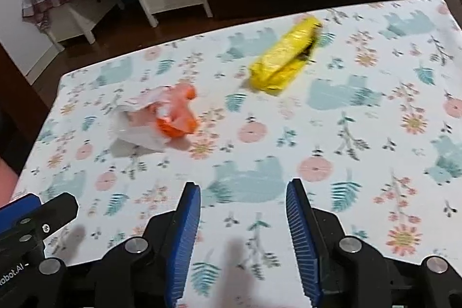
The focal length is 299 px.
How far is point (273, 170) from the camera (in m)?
0.212
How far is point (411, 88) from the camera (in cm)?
22.4
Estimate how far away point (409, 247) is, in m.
0.145
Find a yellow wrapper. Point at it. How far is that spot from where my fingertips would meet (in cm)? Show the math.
Where the fingertips would meet: pixel (245, 195), depth ≈ 12.9 cm
Yellow wrapper: pixel (285, 58), depth ≈ 26.5 cm
Ahead = object depth - fingertip depth = 26.5 - 12.9 = 13.6 cm
Right of the fingertips ≈ 3.7 cm
Down from the fingertips ≈ -8.6 cm
Distance = √(ahead² + right² + down²) = √(13.6² + 3.7² + (-8.6)²) = 16.5 cm
